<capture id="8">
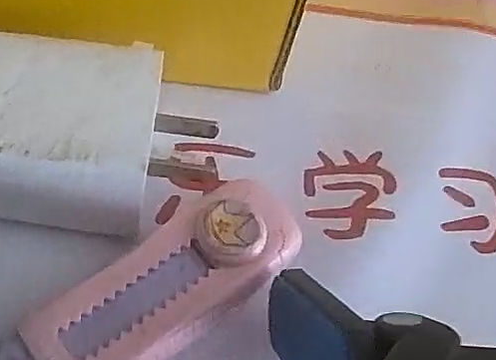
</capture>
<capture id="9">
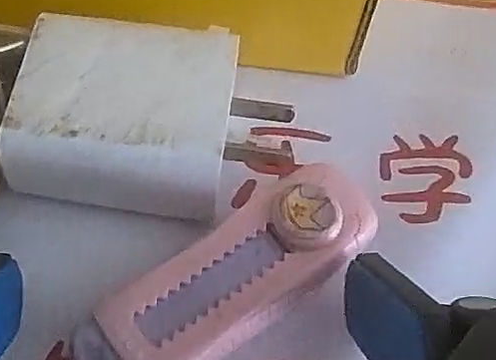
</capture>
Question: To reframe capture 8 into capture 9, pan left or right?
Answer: left

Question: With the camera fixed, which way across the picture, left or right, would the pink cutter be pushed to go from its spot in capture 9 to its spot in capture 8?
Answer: left

